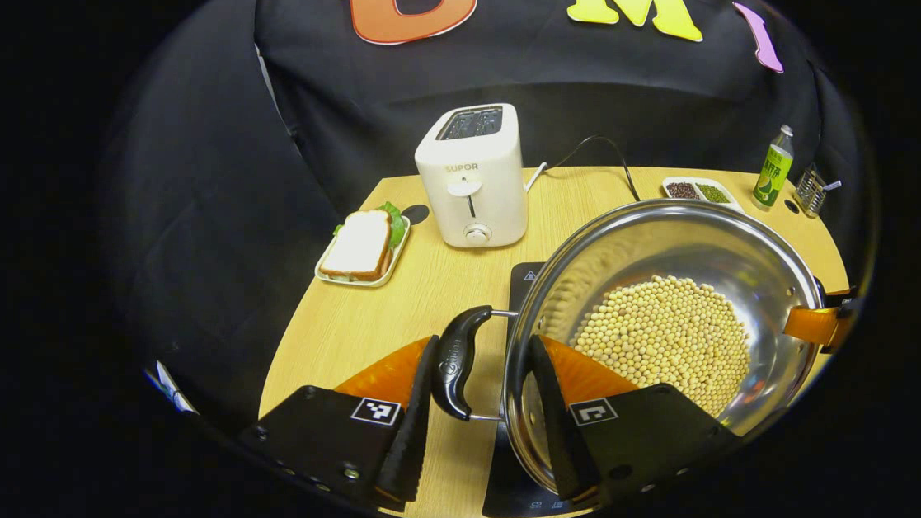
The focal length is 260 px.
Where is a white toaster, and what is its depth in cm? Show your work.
Position in the image: (472, 174)
Edge pixels: (424, 185), (522, 170)
Apparent size = √((522 - 424)² + (185 - 170)²) = 99 px
True size ≈ 10.9 cm
Depth = focal length · true size / apparent size = 260 · 10.9 / 99 = 28.6 cm
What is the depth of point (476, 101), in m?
0.457
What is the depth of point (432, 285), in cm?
29.8
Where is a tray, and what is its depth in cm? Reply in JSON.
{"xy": [381, 280], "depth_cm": 28.8}
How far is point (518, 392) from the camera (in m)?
0.102
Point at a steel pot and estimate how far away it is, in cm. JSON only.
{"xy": [668, 256], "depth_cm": 19.7}
